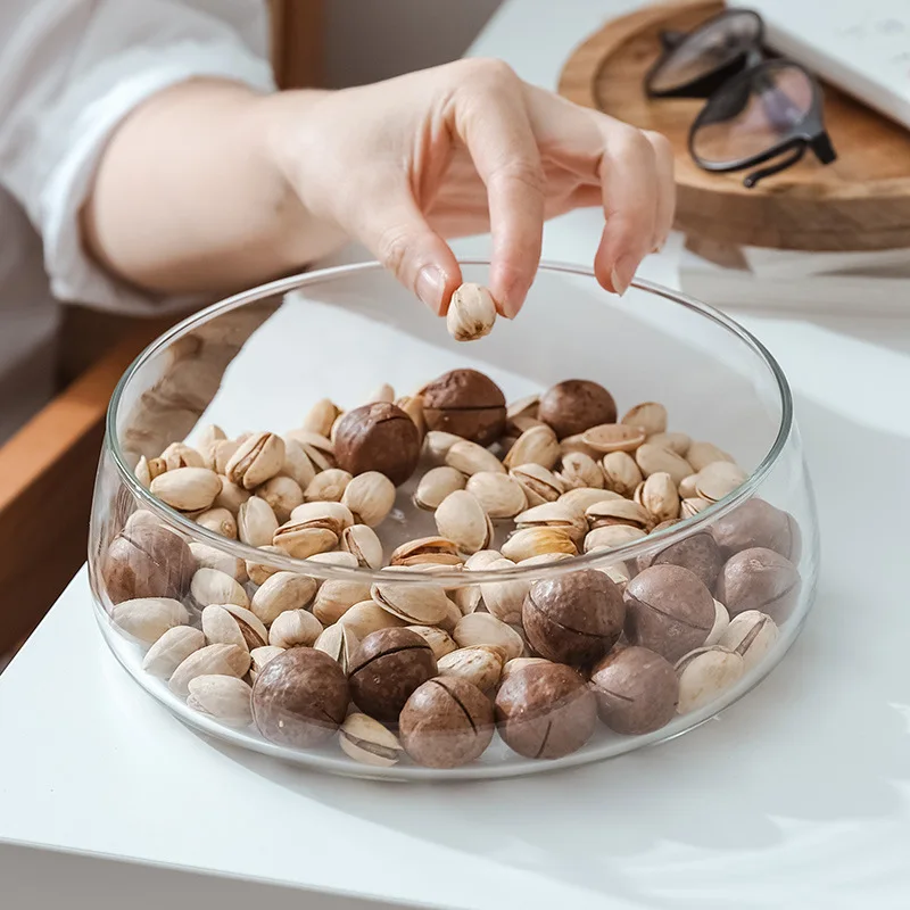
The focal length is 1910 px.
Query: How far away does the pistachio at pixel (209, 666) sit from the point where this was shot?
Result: 47.6 centimetres.
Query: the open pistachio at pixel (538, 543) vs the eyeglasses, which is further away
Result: The eyeglasses.
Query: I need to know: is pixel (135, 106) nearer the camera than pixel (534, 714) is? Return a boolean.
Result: False
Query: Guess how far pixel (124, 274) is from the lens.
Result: 84.8 centimetres.
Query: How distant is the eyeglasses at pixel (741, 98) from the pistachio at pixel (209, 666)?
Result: 42.8 centimetres.
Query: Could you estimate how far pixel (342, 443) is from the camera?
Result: 56.9 centimetres.
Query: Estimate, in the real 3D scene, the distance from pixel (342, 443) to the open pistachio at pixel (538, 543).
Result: 7.8 centimetres.
